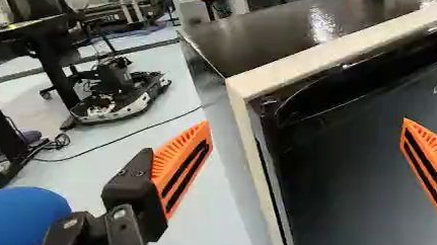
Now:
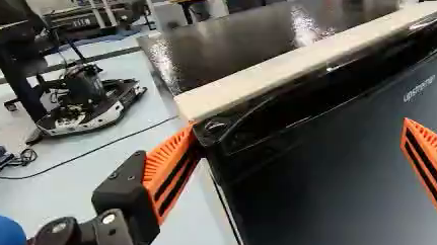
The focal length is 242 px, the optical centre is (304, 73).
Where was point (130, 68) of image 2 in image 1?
[155, 61]
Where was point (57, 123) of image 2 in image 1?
[89, 110]
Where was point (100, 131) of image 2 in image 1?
[129, 119]
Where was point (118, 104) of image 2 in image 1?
[145, 95]
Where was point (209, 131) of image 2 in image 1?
[264, 106]
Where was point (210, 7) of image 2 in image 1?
[232, 5]
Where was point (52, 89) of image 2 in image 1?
[84, 79]
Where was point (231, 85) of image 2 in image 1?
[279, 69]
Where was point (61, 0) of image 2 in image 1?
out of view
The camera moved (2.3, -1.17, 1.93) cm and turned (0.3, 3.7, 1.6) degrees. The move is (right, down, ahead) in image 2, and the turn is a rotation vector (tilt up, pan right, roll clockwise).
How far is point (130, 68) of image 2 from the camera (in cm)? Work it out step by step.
Same point in image 1: (155, 61)
Lens distortion: small
Corrected for the turn = (155, 61) rotated by (-0.3, -3.7, -1.6) degrees = (132, 66)
Parallax in x = 132 − 130 = 2 px, too small to triangulate
Depth ≈ 292.6 cm
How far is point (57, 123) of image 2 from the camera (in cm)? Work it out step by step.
Same point in image 1: (89, 110)
Lens distortion: too large to triangulate
Depth ≈ 160.6 cm
